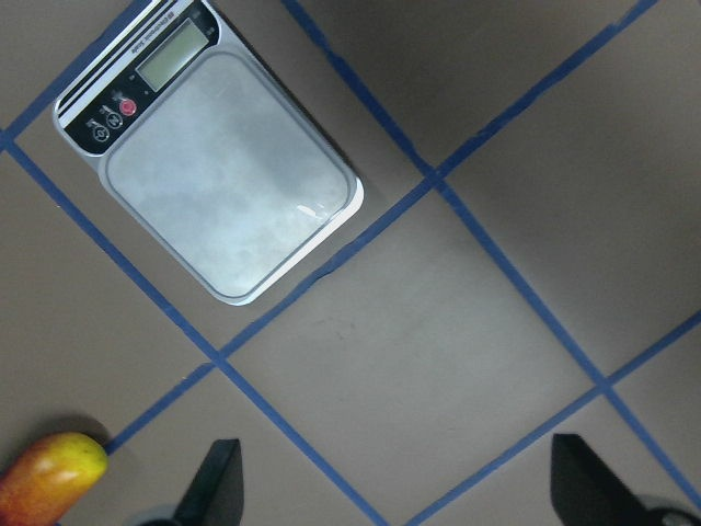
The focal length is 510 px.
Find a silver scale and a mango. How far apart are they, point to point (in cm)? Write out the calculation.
Silver scale: pixel (186, 126), depth ≈ 35.9 cm
Mango: pixel (55, 471), depth ≈ 40.8 cm
Offset in the image plane ≈ 29.2 cm
Depth offset = 40.8 - 35.9 = 4.9 cm
Total distance = √(offset in the image plane² + depth offset²) = √(29.2² + 4.9²) = 29.6 cm
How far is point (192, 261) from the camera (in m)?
0.382
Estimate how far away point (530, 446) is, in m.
0.462
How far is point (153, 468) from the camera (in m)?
0.463
